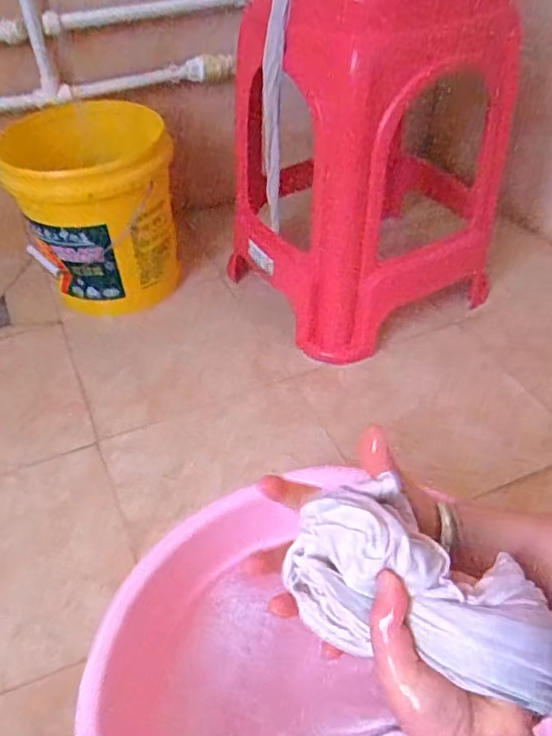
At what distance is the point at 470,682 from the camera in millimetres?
276

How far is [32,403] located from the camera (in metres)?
0.88

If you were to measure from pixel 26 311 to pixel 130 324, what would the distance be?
196mm

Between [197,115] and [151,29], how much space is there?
0.538 feet

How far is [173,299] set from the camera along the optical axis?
1068mm

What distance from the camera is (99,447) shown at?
798mm

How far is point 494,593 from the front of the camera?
0.940 feet

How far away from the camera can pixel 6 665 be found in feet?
1.88

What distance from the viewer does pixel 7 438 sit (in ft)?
2.70

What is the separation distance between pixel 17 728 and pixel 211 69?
107.7 cm

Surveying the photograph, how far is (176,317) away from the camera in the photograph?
3.373ft

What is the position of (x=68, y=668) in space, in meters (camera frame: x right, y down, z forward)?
(-0.215, 0.312, 0.564)

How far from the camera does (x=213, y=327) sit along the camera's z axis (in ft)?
3.31

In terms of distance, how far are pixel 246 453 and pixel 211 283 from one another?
1.466 ft

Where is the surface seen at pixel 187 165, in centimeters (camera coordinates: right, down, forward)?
(-18.5, -41.1, 123.8)

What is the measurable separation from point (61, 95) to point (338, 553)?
100.1 centimetres

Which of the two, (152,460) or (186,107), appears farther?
(186,107)

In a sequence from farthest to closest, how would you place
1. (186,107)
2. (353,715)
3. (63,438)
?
1. (186,107)
2. (63,438)
3. (353,715)

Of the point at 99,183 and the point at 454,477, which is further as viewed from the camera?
the point at 99,183

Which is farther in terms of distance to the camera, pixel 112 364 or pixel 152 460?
pixel 112 364

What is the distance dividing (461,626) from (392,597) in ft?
0.12

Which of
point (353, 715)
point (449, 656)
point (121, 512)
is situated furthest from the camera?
point (121, 512)

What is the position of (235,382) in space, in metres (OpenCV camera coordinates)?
(-0.064, 0.027, 0.903)
